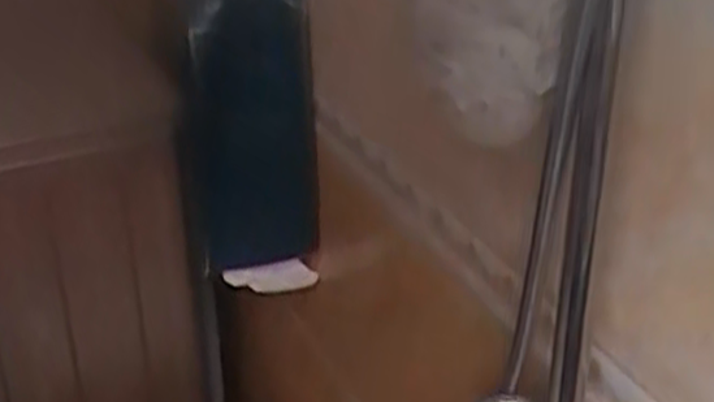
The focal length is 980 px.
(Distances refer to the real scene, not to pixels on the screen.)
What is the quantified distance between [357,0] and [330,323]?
50.8 cm

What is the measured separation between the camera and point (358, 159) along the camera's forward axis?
3.455 feet

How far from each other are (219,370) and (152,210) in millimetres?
327

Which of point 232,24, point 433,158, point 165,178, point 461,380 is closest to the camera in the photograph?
point 433,158

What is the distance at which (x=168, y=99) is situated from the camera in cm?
120.2

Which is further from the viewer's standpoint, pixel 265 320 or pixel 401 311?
pixel 265 320

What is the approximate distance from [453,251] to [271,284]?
1.163 ft

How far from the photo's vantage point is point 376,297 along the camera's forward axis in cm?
116.1

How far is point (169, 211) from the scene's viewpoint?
4.130ft

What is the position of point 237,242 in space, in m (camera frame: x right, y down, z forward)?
(-0.142, 0.050, 1.160)

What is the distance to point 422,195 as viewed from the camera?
910 millimetres

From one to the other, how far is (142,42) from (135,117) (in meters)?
0.13

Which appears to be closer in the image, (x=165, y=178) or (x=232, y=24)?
(x=232, y=24)

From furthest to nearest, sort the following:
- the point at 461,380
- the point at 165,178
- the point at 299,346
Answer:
the point at 299,346, the point at 165,178, the point at 461,380

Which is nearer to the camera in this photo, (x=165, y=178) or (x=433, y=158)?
(x=433, y=158)

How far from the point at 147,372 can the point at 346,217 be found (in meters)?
0.41

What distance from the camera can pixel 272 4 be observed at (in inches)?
41.74

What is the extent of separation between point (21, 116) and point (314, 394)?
595 mm

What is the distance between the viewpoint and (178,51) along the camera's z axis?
121.1 cm

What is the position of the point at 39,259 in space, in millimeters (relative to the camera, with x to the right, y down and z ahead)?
(-435, 80, 1334)

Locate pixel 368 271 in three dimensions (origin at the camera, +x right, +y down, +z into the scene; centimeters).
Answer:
(1.4, 8.4, 116.6)

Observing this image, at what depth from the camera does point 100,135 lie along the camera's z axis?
1.30 meters

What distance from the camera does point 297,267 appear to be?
3.867 ft
